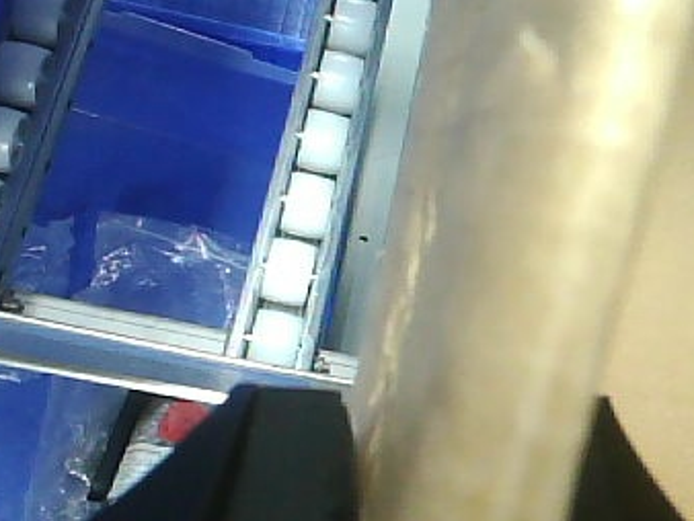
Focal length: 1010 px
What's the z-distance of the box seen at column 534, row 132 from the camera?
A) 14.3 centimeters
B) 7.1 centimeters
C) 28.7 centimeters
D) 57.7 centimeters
B

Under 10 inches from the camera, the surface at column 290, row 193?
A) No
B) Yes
A

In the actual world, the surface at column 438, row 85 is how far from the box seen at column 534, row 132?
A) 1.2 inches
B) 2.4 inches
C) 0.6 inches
A

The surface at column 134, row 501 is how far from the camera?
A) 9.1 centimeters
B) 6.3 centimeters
A

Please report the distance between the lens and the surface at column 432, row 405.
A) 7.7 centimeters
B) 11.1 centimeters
A

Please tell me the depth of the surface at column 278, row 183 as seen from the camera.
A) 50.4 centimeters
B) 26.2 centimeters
A

